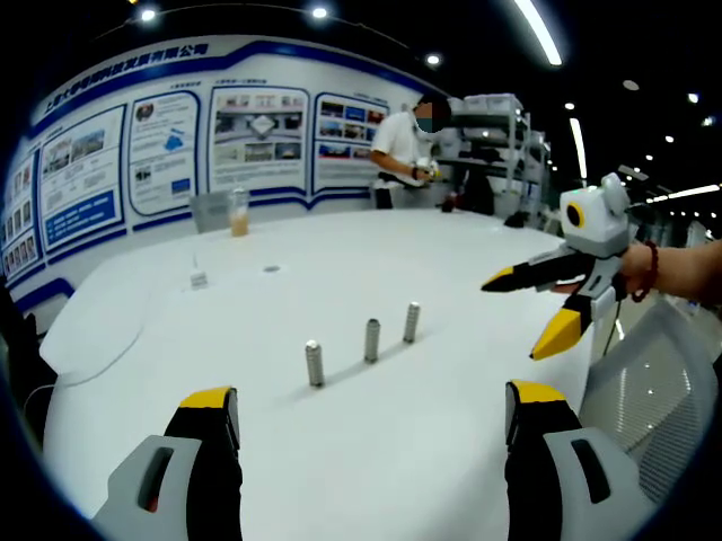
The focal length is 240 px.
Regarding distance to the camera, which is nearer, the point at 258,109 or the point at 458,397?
the point at 458,397

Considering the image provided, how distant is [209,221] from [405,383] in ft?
5.33

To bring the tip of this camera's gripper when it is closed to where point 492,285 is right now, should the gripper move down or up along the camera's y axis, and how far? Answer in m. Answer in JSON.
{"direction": "up", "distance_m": 0.047}

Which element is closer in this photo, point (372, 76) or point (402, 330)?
point (402, 330)

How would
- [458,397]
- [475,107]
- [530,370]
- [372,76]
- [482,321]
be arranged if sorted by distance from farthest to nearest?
[372,76]
[475,107]
[482,321]
[530,370]
[458,397]

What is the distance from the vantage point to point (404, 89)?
2350 mm

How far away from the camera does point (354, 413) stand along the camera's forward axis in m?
0.20

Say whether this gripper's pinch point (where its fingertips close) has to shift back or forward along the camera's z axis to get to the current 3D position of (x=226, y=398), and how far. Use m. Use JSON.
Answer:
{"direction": "back", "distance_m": 0.037}

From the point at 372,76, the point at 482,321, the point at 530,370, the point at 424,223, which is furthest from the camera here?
the point at 372,76

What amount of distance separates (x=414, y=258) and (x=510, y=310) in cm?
29.6

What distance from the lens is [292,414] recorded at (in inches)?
7.72

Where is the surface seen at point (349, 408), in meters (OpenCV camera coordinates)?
(-0.018, 0.130, 0.209)

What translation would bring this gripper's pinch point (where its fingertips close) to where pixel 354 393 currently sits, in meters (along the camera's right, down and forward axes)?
(-0.016, 0.064, 0.112)

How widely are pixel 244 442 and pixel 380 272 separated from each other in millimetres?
424

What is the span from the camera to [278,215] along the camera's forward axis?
2.17m

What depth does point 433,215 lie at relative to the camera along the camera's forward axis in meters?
1.35

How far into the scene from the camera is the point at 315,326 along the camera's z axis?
33.5 cm

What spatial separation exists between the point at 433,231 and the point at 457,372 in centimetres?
76.7

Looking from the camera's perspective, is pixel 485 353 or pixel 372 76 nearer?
pixel 485 353

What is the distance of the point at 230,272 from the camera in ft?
1.61

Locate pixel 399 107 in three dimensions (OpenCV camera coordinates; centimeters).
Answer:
(41.1, -211.2, 243.8)

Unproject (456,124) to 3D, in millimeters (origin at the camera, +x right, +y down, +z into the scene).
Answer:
(1107, -1882, 2386)

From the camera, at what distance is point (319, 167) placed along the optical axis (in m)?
2.21

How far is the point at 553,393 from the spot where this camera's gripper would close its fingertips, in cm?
9.0

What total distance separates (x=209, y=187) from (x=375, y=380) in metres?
2.13

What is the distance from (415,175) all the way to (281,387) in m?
1.46

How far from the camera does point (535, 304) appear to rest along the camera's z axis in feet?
1.32
